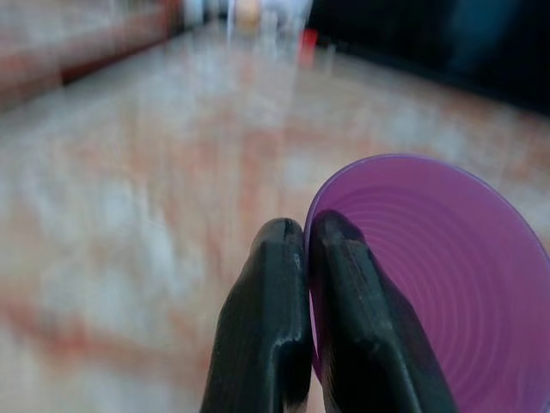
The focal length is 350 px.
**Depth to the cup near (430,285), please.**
about 12.8 cm

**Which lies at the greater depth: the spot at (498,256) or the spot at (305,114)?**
the spot at (305,114)

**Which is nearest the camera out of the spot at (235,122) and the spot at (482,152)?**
the spot at (235,122)

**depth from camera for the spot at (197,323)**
about 22.6 cm

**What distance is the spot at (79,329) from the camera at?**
about 20.6 cm

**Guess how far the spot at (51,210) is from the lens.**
about 27.1 cm

